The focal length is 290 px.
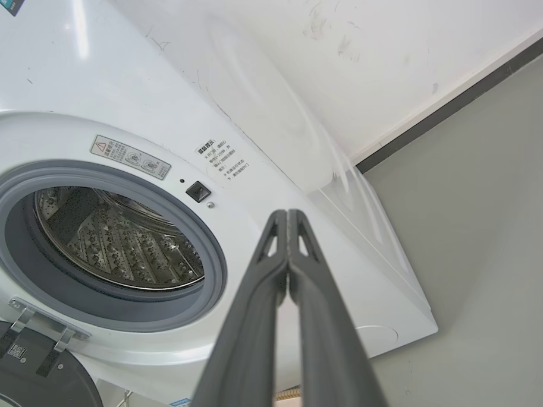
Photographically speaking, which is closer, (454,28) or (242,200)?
(242,200)

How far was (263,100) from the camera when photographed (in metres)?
0.43

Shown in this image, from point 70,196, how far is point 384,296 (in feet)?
2.29

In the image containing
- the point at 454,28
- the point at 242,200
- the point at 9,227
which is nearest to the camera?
the point at 242,200

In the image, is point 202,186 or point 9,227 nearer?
point 202,186

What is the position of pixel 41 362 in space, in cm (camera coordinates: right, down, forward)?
(-38.2, 26.5, 48.9)

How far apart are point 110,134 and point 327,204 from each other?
265mm

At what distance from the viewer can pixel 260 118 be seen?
1.205 feet

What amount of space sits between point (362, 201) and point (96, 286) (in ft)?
1.82

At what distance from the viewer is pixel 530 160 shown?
1.950 ft

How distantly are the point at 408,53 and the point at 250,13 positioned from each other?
1.431 ft

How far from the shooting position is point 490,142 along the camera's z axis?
2.294ft

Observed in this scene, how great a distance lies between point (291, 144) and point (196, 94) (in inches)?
6.90

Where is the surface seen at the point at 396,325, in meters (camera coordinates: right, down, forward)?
(0.210, 0.206, 0.485)

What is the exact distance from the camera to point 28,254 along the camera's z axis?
18.63 inches

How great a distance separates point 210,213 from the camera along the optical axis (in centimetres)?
37.6

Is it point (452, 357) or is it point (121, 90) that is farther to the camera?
point (452, 357)

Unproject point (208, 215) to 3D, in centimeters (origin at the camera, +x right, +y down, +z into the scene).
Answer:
(-8.0, 1.5, 37.9)

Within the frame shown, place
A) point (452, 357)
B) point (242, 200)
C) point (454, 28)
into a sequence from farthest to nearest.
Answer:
point (454, 28) → point (452, 357) → point (242, 200)

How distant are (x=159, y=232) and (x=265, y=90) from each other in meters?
0.57

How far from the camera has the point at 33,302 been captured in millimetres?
502

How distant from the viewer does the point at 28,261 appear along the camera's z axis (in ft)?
1.55

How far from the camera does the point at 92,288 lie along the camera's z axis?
1.841 ft
